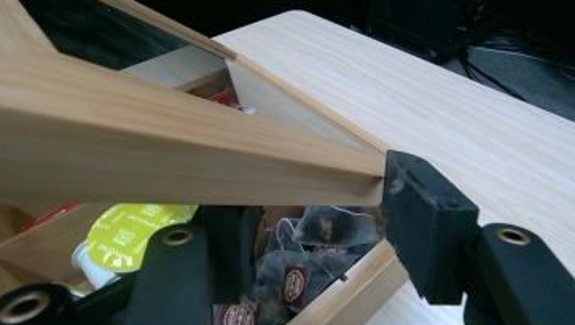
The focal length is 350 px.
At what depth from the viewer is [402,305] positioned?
0.790ft

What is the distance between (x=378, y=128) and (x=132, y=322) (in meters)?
0.36

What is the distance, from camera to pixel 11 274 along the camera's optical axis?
0.653ft

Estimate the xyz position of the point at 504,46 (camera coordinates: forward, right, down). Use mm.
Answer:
(1842, 1180, -630)

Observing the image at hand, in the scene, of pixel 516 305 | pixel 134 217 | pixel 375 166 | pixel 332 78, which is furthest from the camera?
pixel 332 78

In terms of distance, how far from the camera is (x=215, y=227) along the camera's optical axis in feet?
0.25

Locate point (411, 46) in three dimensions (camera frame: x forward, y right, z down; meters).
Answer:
(1.695, 0.618, -0.575)

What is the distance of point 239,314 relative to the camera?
0.549 feet

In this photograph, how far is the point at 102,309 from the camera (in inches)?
2.49

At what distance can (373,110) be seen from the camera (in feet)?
1.31

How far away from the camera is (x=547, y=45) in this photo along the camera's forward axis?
5.358ft

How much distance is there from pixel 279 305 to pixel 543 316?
0.15 meters

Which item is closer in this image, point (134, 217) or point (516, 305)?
point (516, 305)

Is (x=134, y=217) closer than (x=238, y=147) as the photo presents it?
No

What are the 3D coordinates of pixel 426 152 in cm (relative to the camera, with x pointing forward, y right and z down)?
(35.0, 14.1, -1.1)

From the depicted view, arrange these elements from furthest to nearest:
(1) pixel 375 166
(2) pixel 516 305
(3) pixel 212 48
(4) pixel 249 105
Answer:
(4) pixel 249 105 → (3) pixel 212 48 → (1) pixel 375 166 → (2) pixel 516 305

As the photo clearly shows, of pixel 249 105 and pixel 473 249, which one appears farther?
pixel 249 105

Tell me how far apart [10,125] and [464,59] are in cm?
199.3

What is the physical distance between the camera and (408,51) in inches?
67.30

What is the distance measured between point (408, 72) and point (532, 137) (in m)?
0.17

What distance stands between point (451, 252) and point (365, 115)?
334mm

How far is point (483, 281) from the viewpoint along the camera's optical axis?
2.57 inches

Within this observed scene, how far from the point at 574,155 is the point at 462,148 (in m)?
0.11
